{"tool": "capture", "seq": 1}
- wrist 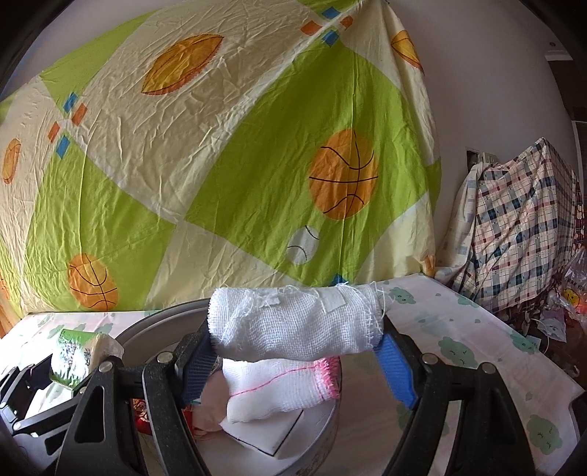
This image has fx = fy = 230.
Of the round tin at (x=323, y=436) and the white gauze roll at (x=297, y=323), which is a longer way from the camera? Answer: The round tin is the more distant one.
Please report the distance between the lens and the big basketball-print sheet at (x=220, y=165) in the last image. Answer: Roughly 32.6 centimetres.
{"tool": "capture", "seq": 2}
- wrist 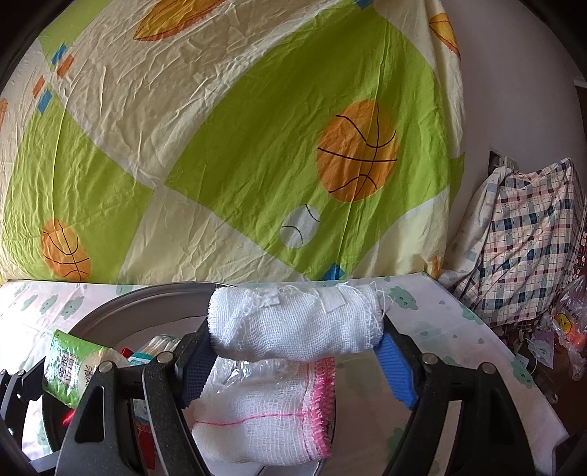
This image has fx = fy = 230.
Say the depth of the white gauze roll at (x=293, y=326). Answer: Estimated at 8.8 centimetres.
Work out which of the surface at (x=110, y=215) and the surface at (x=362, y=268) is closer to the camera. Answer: Looks like the surface at (x=110, y=215).
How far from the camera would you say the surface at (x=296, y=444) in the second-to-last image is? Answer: About 13.3 centimetres from the camera.
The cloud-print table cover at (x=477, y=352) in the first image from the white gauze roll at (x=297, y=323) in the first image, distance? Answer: Looks like 29.4 centimetres.
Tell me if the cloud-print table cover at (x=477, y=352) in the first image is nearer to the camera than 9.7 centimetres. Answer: no
